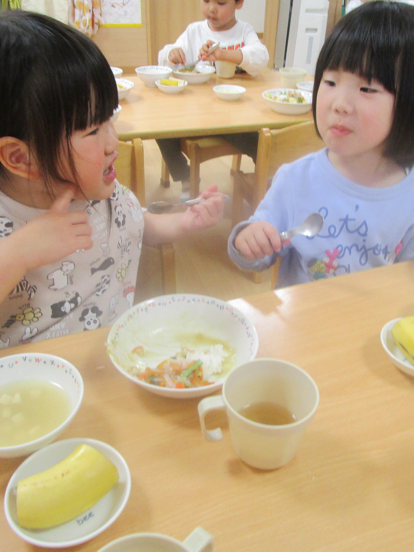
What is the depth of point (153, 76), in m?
2.344
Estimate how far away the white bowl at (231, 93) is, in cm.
218.4
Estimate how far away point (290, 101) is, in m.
1.986
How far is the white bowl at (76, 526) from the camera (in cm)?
51.1
